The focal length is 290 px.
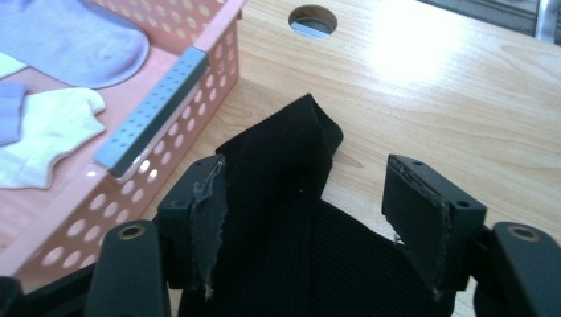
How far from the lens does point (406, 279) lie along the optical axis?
0.18 meters

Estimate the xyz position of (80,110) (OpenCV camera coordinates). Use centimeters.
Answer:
(-15.3, -3.7, 21.9)

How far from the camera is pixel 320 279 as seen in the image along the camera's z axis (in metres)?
0.18

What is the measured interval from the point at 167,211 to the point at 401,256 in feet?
0.55

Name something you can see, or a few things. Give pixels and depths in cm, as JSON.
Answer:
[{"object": "black sock", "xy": [291, 144], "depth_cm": 19.7}]

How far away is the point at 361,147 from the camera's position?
0.23 metres

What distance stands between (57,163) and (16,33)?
14.9cm

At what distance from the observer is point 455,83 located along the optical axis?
0.26 meters

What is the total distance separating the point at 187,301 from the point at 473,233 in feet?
0.54

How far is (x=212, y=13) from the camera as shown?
0.700ft

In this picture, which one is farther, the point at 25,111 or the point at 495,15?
the point at 495,15

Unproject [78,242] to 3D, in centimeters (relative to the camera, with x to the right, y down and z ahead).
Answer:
(-10.4, 4.4, 14.8)

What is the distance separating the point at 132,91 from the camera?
243 mm

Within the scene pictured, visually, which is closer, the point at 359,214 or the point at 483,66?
the point at 359,214

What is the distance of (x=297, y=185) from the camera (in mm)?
203

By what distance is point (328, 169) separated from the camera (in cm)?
21.2

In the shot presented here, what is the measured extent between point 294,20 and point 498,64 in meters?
0.20

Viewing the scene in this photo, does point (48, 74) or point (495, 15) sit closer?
point (48, 74)
